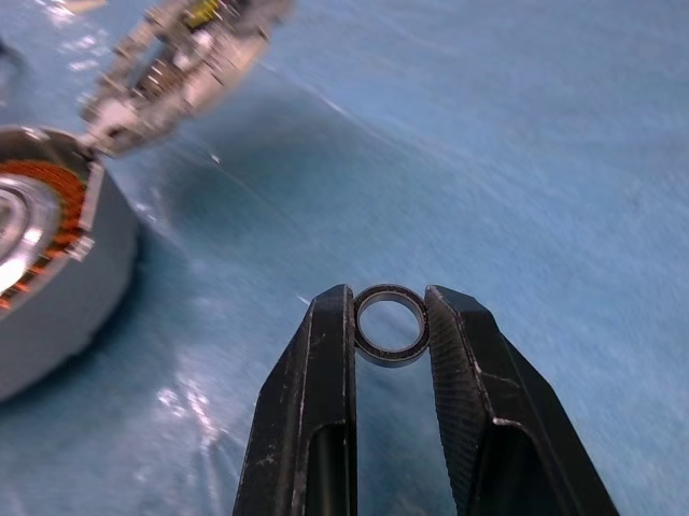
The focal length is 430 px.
Input: Compute the depth of pixel x=311, y=414 in camera coordinates.
(A) 61 mm
(B) 32 mm
(C) 17 mm
Output: A
Input: Compute the depth of pixel x=179, y=201 in camera coordinates.
(A) 82 mm
(B) 173 mm
Output: B
Input: Compute the depth of pixel x=81, y=458 in camera coordinates.
(A) 118 mm
(B) 205 mm
Output: A
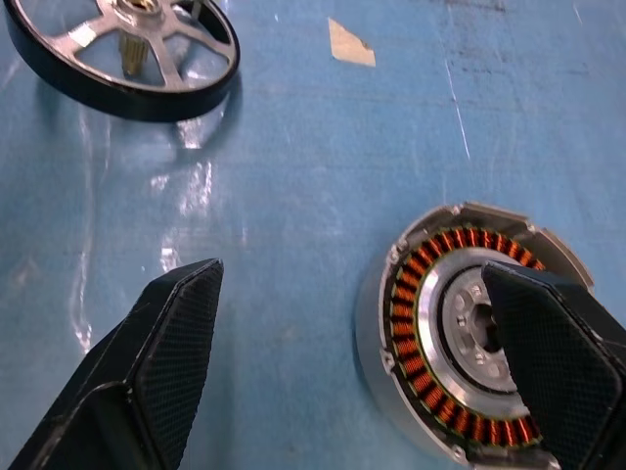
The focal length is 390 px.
Input: Compute the depth of the spoked rotor at x=122, y=50 in camera coordinates.
(A) 258 mm
(B) 434 mm
(C) 153 mm
Output: C
Input: Compute the depth of pixel x=260, y=296 in camera coordinates.
(A) 56 mm
(B) 149 mm
(C) 35 mm
(D) 92 mm
Output: B
Input: Compute the depth of pixel x=167, y=257 in camera coordinates.
(A) 69 mm
(B) 642 mm
(C) 145 mm
(D) 305 mm
Output: C
